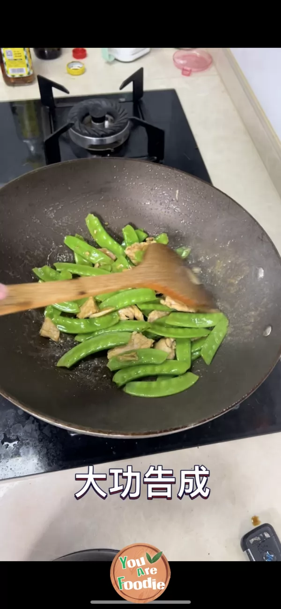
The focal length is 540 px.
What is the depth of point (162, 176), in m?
0.66
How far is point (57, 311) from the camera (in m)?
0.62
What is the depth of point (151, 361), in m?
0.58
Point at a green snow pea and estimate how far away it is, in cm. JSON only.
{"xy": [149, 371], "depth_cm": 57.4}
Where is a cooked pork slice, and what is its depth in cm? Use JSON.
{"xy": [131, 345], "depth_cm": 59.3}
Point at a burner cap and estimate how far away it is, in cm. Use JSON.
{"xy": [99, 123], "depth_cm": 77.0}
